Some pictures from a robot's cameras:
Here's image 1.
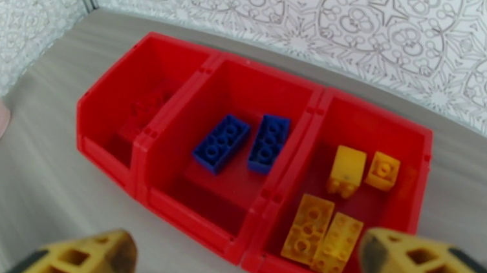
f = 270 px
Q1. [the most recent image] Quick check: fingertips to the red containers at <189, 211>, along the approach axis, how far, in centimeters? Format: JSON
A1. {"estimate_cm": 10.2}

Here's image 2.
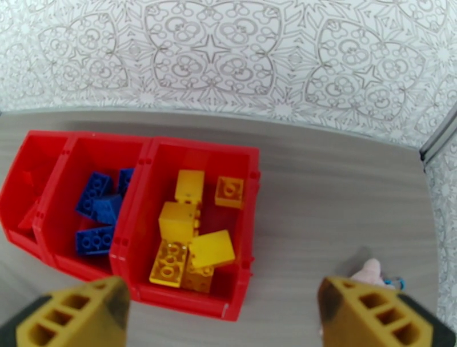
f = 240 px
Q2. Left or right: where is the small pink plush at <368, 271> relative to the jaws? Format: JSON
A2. {"estimate": "right"}

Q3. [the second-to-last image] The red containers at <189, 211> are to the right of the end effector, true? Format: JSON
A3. {"estimate": false}

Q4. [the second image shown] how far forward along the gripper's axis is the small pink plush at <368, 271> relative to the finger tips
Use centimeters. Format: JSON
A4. {"estimate_cm": 9.0}

